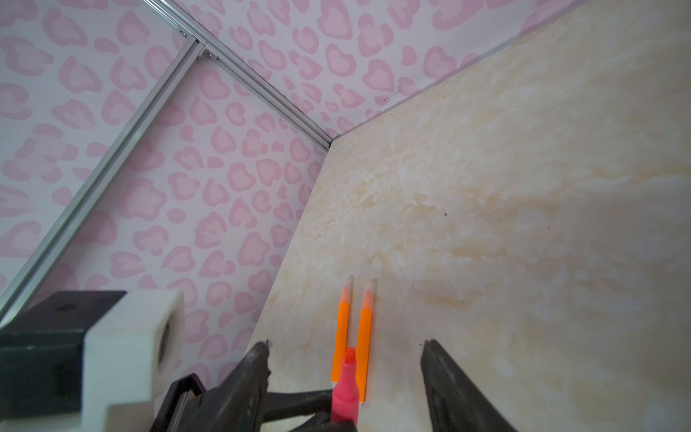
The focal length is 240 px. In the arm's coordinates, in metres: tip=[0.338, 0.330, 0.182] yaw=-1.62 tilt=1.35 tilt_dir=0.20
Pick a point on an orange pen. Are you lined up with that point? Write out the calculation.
Orange pen: pixel (344, 306)
Where the gripper would land if lowered straight down: (517, 405)
Error right in the image ≈ -0.172 m
Error up in the image ≈ 0.128 m
Image right, in the arm's axes = (cos(yaw), sin(yaw)) = (cos(-1.62), sin(-1.62)) = (-0.049, -0.999)
Image up, in the arm's axes = (-sin(yaw), cos(yaw)) = (0.999, -0.049)
Move = error right * image right + error up * image up = -0.172 * (-0.049, -0.999) + 0.128 * (0.999, -0.049) = (0.136, 0.166) m
Goal = tip + move = (0.338, 0.330) + (0.136, 0.166) = (0.474, 0.496) m
Distance to move = sqrt(0.136^2 + 0.166^2) = 0.215 m
Lined up (within 0.02 m)? 0.215 >= 0.02, so no
